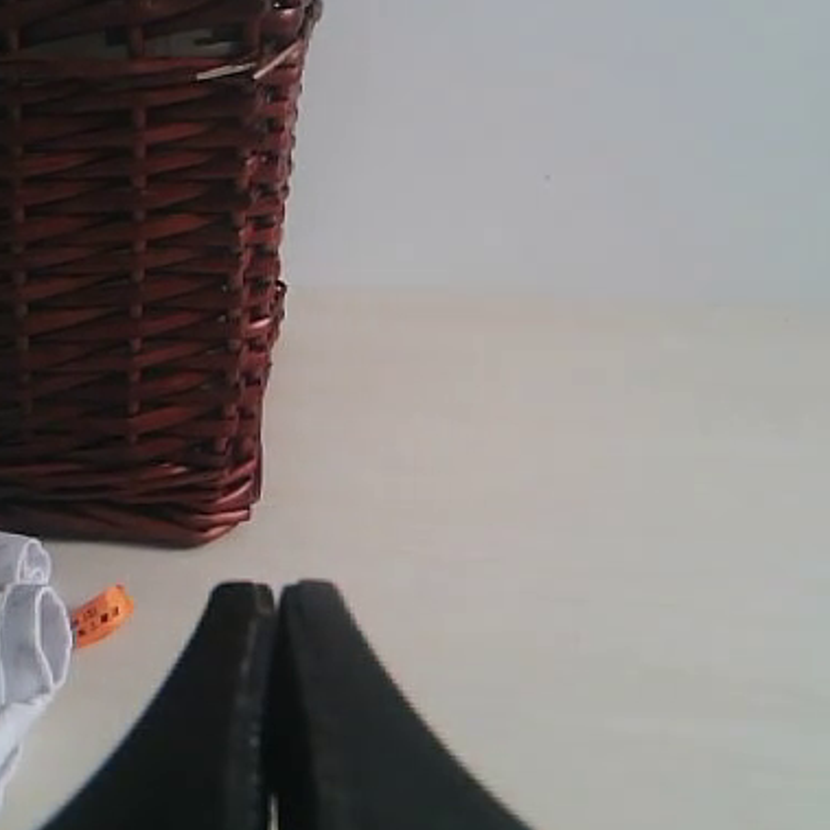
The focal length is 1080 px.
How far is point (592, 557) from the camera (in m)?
0.448
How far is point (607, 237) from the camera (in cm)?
65.9
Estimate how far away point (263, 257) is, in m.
0.405
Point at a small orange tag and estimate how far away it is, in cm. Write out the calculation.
Location: (101, 616)
Edge pixels: (74, 632), (130, 598)
Apparent size = √((130 − 74)² + (632 − 598)²) = 66 px
Real size ≈ 2.4 cm
Distance = focal length × real size / apparent size = 1080 × 2.4 / 66 = 39.3 cm
